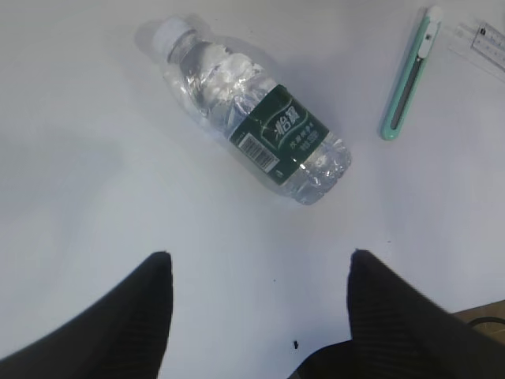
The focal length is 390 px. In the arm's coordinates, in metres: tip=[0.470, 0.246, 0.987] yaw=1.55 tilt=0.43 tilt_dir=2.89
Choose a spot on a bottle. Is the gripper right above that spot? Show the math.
Bottle: pixel (230, 90)
Going straight down, the gripper lands at: (229, 225)
Error right in the picture ≈ -0.003 m
Error up in the picture ≈ 0.104 m
Picture right, in the arm's axes = (cos(yaw), sin(yaw)) = (cos(1.55), sin(1.55)) = (0.021, 1.000)
Picture up, in the arm's axes = (-sin(yaw), cos(yaw)) = (-1.000, 0.021)
Move = error right · picture right + error up · picture up = -0.003 · (0.021, 1.000) + 0.104 · (-1.000, 0.021) = (-0.104, -0.001) m
Goal = tip + move = (0.470, 0.246) + (-0.104, -0.001) = (0.366, 0.245) m
Distance to move = √((-0.104)² + (-0.001)²) = 0.104 m
Lined up (within 0.02 m)? 0.104 ≥ 0.02, so no
